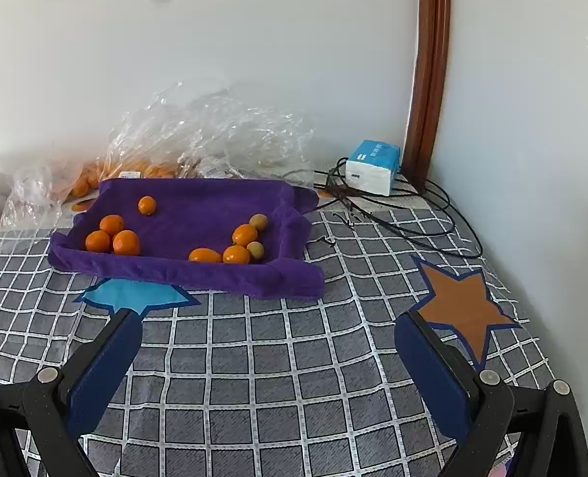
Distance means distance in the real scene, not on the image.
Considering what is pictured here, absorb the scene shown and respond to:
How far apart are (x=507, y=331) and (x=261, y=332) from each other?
0.318m

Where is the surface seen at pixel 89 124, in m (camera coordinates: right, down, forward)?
(-0.453, -0.254, 0.522)

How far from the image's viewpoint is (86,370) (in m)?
0.063

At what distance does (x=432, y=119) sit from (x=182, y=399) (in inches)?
27.33

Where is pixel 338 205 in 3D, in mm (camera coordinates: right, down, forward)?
(78, -58, 527)

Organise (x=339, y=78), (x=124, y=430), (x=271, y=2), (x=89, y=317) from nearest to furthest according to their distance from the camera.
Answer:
1. (x=124, y=430)
2. (x=89, y=317)
3. (x=271, y=2)
4. (x=339, y=78)

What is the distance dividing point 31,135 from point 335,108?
0.741 metres

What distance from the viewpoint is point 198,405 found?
0.784ft

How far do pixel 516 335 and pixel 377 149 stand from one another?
43.9 centimetres

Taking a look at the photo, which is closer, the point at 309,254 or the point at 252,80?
the point at 309,254

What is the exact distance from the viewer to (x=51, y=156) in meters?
0.538

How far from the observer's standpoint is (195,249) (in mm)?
367

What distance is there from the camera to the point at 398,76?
0.583m

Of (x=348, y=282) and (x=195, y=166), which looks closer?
(x=348, y=282)

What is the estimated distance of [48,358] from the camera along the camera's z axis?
0.790 ft

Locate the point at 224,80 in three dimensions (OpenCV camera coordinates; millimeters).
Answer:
(-135, -320, 536)

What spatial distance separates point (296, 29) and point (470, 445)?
2.118 ft

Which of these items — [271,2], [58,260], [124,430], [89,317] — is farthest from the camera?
[271,2]

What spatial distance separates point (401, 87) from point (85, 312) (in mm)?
736

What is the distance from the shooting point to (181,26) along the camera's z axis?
0.451 metres

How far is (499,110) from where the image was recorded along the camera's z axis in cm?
40.3

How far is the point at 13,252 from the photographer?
0.355 m

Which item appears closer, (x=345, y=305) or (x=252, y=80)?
(x=345, y=305)
